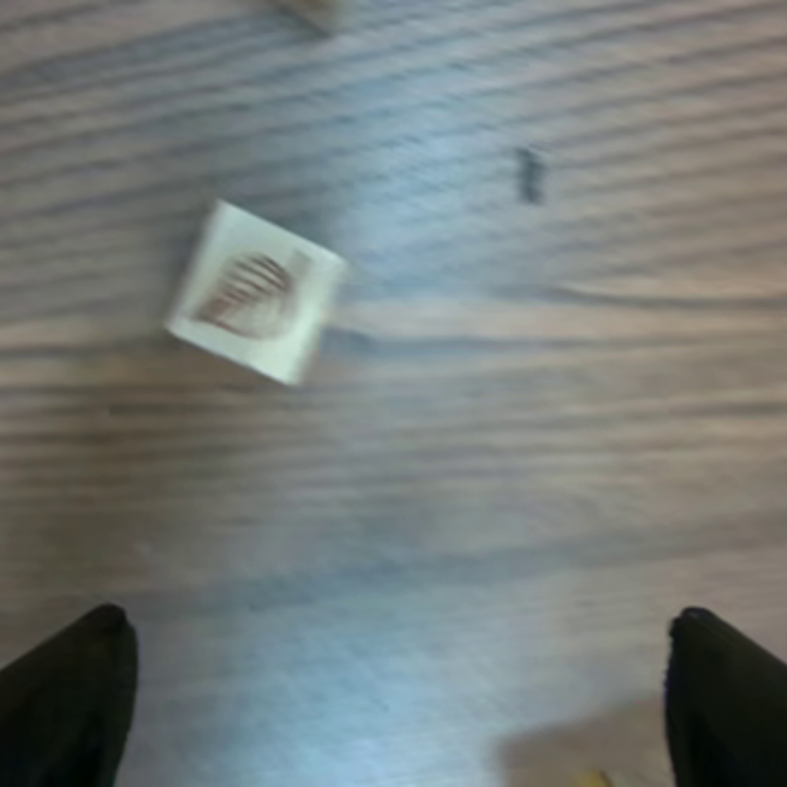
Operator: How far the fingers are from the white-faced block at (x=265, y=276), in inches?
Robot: 3.4
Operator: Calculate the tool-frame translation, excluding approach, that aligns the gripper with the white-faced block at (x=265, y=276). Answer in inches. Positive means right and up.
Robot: -1.0, 1.1
